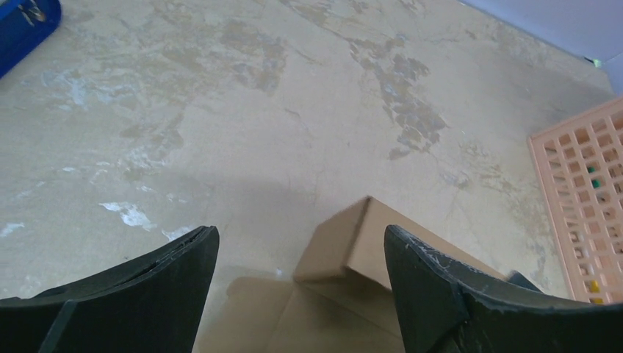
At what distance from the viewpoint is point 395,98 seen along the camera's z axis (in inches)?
15.72

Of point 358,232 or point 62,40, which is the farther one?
point 62,40

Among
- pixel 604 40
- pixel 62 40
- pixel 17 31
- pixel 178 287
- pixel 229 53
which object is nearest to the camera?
pixel 178 287

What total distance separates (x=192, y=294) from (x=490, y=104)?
0.498 metres

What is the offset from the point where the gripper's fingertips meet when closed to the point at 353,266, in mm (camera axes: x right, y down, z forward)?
(28, 23, 27)

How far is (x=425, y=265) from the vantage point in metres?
0.096

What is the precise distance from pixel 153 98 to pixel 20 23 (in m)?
0.101

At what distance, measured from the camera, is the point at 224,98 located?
1.008 feet

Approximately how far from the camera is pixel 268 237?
27.9 centimetres

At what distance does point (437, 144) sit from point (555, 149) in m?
0.199

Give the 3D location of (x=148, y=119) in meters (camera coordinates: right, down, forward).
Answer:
(-0.146, -0.052, 0.273)

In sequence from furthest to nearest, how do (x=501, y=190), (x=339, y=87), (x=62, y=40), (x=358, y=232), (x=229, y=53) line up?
(x=501, y=190) → (x=339, y=87) → (x=229, y=53) → (x=62, y=40) → (x=358, y=232)

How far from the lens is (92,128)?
0.253m

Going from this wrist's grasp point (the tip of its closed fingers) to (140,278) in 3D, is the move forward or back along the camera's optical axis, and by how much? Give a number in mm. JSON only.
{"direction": "back", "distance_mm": 65}

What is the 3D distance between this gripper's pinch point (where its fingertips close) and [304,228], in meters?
0.149

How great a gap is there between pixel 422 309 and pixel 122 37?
1.087ft

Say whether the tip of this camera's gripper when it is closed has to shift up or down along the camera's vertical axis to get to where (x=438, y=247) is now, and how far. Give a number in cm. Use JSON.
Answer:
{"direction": "down", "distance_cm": 2.1}

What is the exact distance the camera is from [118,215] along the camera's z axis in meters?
0.240

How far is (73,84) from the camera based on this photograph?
258 millimetres

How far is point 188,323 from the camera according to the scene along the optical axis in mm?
113

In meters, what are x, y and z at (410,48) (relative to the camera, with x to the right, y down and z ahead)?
(0.133, -0.184, 0.443)

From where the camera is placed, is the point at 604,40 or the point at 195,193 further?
the point at 604,40

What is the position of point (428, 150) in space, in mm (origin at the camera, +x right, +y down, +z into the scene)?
(140, -36, 391)

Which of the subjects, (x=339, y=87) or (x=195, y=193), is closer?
(x=195, y=193)

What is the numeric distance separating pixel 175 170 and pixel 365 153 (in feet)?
0.640

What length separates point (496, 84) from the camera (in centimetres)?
49.9

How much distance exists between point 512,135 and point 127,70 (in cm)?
50.2
